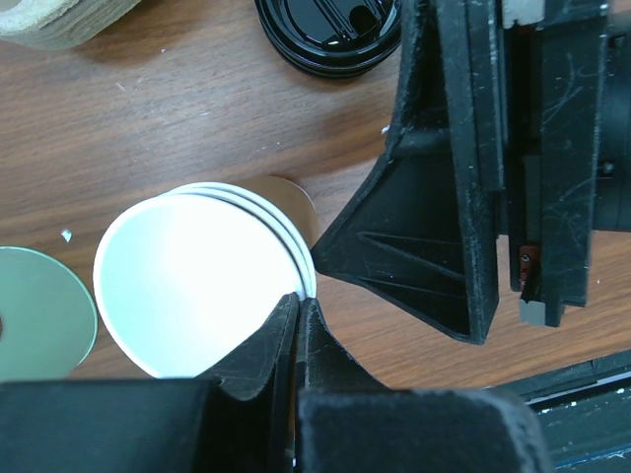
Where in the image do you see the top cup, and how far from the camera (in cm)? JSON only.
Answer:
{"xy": [192, 291], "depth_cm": 15.3}

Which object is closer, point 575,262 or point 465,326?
point 575,262

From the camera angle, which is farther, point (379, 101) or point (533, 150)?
point (379, 101)

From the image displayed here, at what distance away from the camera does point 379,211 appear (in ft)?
0.437

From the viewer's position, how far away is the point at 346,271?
16.0 cm

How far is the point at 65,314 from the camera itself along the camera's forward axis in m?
0.278

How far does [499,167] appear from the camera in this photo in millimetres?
86

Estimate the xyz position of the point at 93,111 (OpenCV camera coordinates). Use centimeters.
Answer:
(-14.7, -8.2, 24.5)

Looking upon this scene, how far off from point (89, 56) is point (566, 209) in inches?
10.71

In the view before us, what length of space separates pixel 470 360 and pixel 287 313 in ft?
0.811

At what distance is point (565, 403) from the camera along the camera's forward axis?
330 mm

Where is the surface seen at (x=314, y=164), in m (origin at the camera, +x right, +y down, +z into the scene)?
(-0.005, -0.052, 0.263)

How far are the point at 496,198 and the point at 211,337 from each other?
4.66 inches

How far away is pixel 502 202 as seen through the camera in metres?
0.113

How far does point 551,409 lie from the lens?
330 millimetres

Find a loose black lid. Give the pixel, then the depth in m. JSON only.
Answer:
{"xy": [330, 34], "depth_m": 0.213}

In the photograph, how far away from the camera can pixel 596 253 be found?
294 mm

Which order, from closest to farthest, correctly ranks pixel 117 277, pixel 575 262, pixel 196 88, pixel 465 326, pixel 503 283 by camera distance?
pixel 575 262
pixel 465 326
pixel 117 277
pixel 196 88
pixel 503 283

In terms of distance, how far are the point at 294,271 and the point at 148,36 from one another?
0.194m
